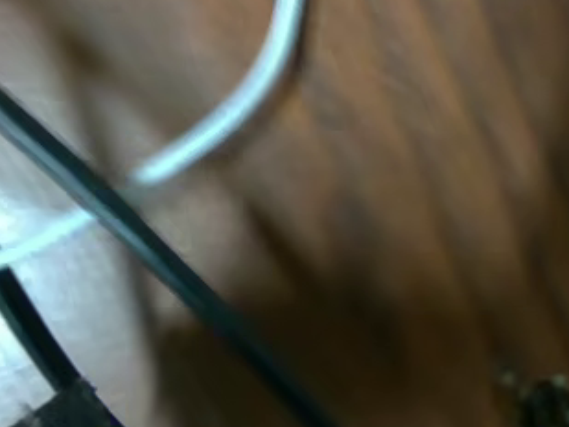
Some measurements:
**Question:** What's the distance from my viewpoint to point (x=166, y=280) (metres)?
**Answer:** 0.115 m

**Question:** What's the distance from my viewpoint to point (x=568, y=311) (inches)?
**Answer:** 4.7 in

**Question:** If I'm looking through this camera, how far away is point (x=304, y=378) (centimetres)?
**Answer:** 11.8 cm

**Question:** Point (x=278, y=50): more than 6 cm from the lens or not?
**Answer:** yes

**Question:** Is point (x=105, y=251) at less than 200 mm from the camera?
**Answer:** yes

